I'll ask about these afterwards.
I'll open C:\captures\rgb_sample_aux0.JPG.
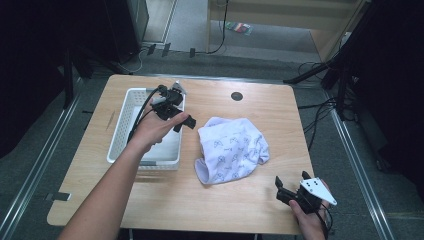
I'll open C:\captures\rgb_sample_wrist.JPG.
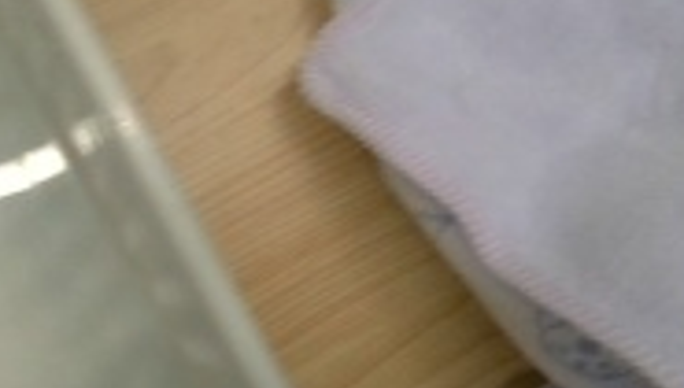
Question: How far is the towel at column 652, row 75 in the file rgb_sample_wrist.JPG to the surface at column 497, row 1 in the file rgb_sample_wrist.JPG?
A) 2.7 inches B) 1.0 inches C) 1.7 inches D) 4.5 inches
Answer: C

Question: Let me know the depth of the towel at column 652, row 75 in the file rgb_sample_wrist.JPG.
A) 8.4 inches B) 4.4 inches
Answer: A

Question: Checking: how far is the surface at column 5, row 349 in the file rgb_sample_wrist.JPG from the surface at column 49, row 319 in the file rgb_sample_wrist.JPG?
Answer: 0.5 inches

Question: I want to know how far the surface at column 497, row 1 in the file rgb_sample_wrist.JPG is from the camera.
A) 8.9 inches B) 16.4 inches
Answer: A

